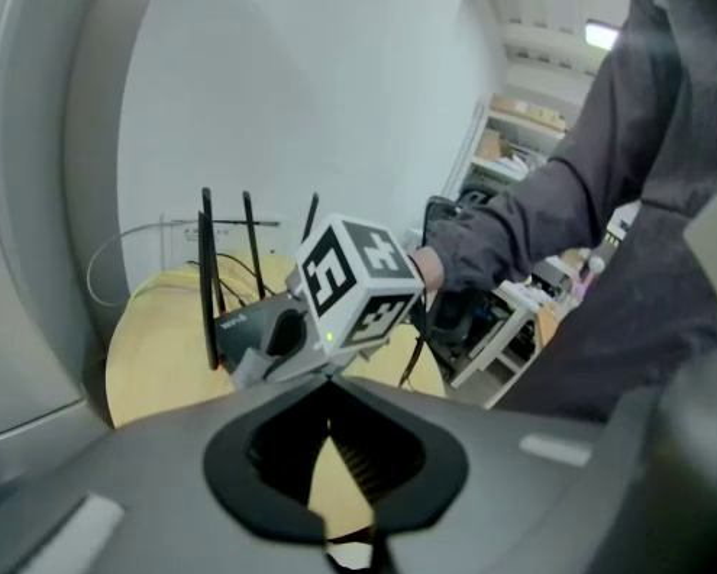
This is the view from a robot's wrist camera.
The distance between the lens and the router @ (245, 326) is 0.283 meters.
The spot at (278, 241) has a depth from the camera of 0.593 meters.
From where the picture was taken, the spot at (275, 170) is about 0.485 meters away.
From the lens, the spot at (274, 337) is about 0.228 meters away.
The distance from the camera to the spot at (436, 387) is 0.396 meters.
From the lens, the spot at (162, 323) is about 0.259 meters away.
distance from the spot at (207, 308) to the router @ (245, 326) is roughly 0.097 meters
